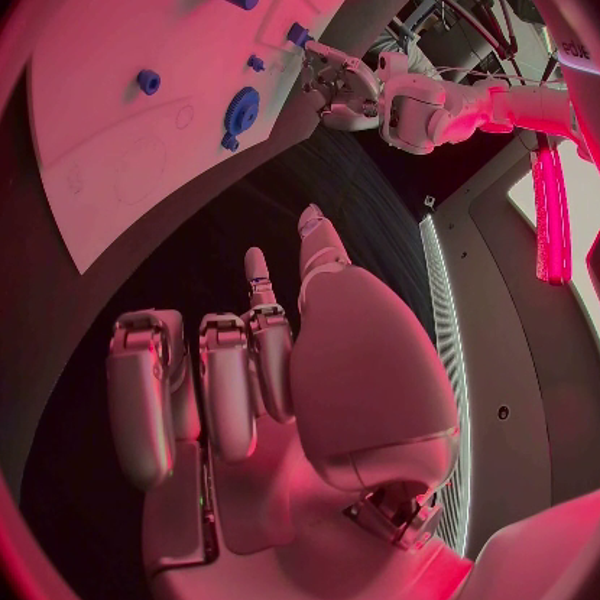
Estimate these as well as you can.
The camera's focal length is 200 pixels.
The range from the camera to the spot at (x=454, y=220) is 212.8 cm.
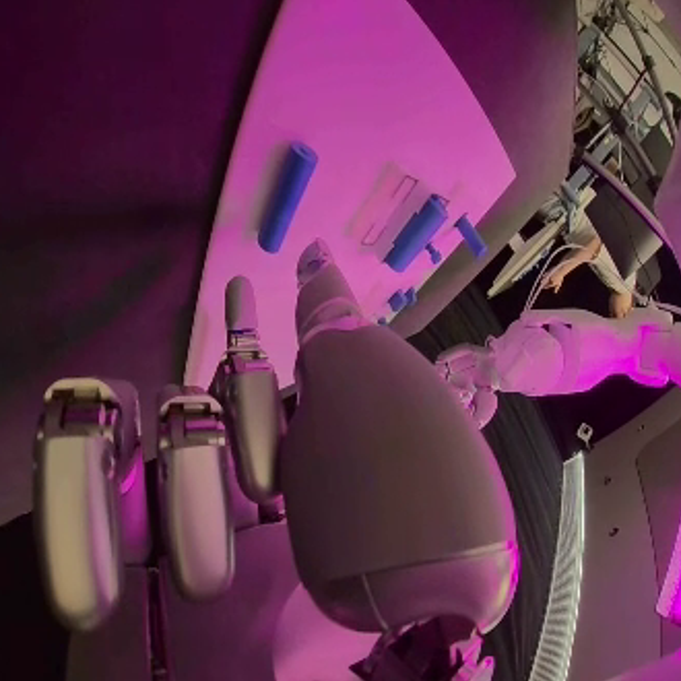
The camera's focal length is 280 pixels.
The range from the camera to the spot at (x=483, y=128) is 20.5 cm.
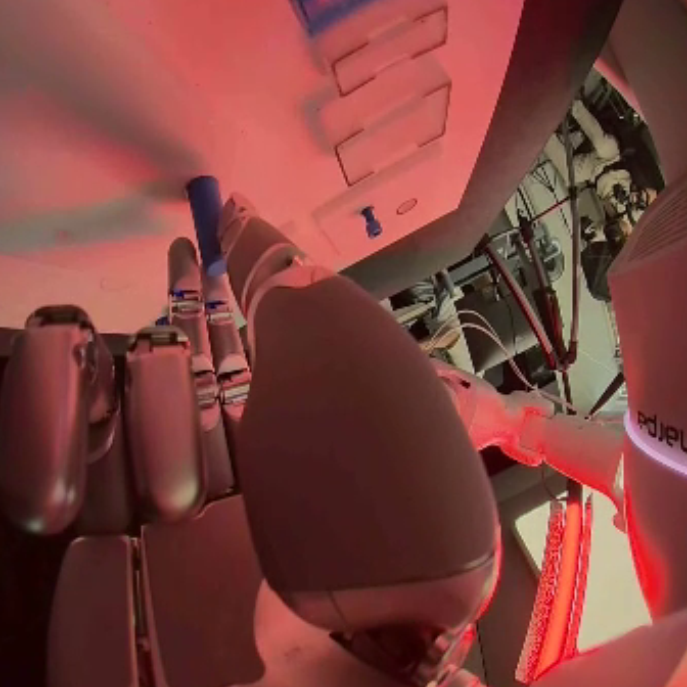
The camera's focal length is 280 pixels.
The range from the camera to the spot at (x=483, y=266) is 136.9 cm.
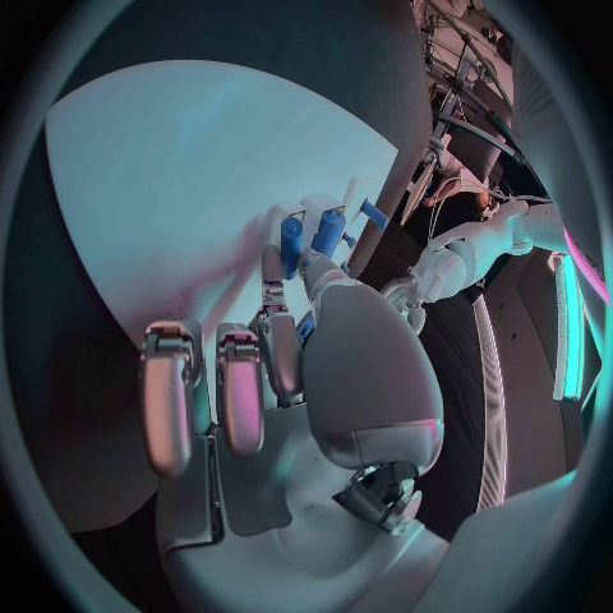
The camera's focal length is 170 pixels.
The range from the camera to the spot at (x=445, y=349) is 129.8 cm.
